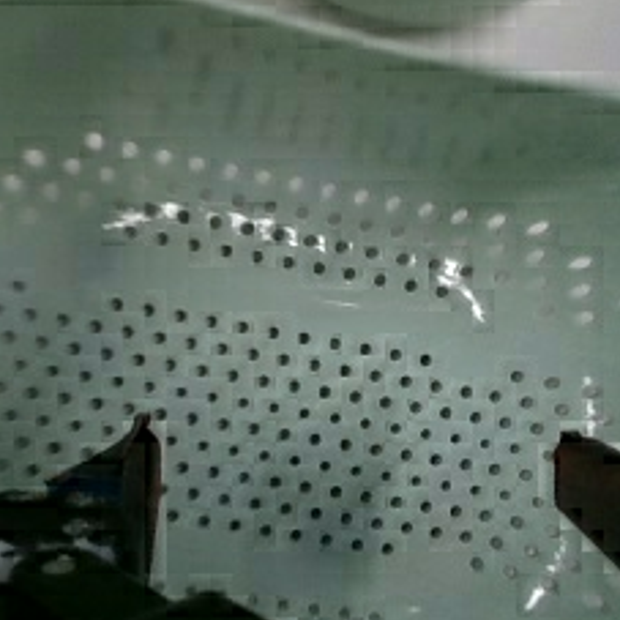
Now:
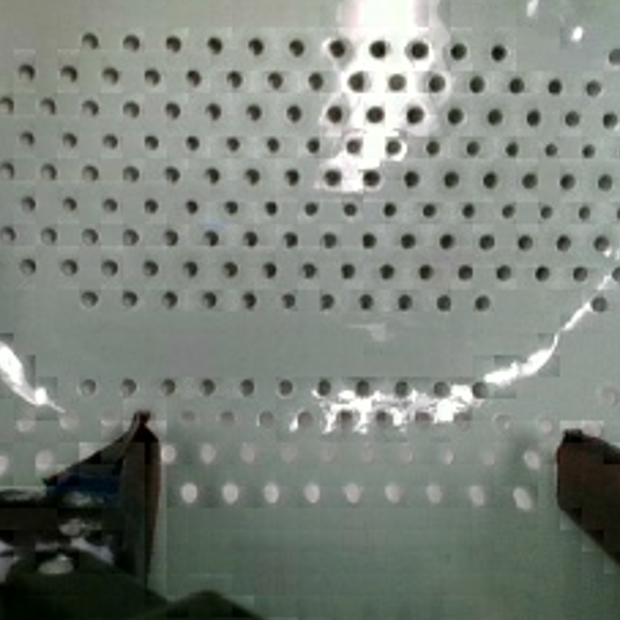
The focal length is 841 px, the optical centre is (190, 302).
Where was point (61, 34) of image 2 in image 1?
out of view
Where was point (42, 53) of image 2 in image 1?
out of view
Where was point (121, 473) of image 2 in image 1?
on the gripper
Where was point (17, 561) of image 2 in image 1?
on the gripper
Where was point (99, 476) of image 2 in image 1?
on the gripper
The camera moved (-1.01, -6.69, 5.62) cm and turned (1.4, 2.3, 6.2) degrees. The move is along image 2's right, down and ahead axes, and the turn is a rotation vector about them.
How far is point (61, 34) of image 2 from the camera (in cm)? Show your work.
In image 1: out of view, so can't triangulate
Depth by eye ≈ 17.5 cm
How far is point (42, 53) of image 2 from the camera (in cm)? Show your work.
In image 1: out of view, so can't triangulate
Depth by eye ≈ 17.5 cm
